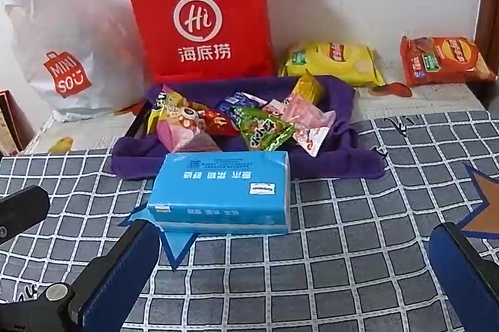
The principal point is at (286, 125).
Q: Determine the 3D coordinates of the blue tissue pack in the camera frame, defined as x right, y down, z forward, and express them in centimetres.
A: [-9.8, 6.7, 34.0]
